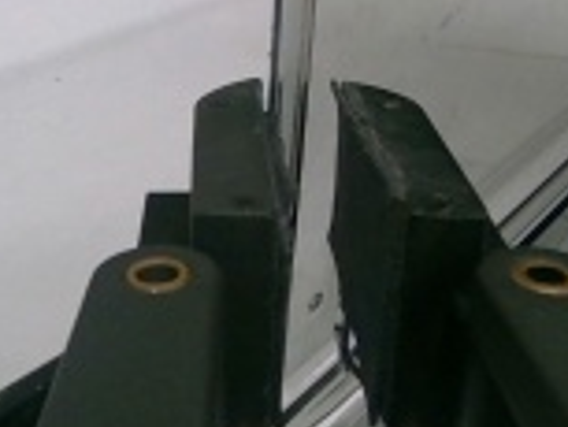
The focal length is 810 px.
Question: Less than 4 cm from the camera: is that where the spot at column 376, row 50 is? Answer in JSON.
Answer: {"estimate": false}

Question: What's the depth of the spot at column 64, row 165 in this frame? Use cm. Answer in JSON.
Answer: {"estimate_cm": 22.3}

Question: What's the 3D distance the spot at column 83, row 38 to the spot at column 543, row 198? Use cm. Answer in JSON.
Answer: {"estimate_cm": 16.1}

